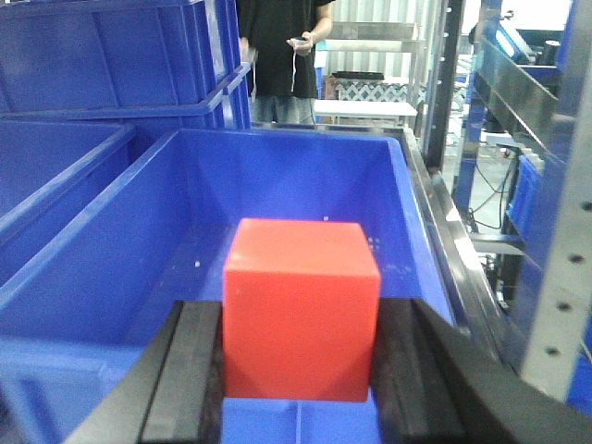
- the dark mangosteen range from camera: Dark mangosteen not found
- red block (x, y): (301, 277)
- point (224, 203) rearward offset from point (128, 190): 22.1 centimetres
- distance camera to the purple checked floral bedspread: No purple checked floral bedspread in view
